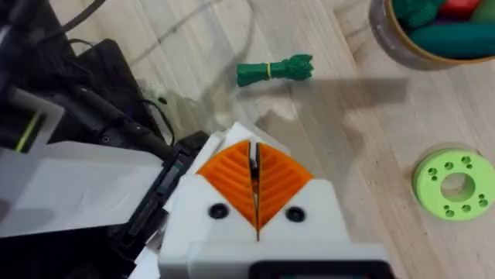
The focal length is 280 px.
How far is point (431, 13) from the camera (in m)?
0.274
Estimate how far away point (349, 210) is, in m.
0.389
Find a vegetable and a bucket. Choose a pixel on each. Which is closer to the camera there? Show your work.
Vegetable: at (274, 69), depth ≈ 35.4 cm
Bucket: at (402, 39), depth ≈ 26.5 cm
Comparison: 26.5 < 35.4
Answer: bucket
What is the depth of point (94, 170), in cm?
17.3
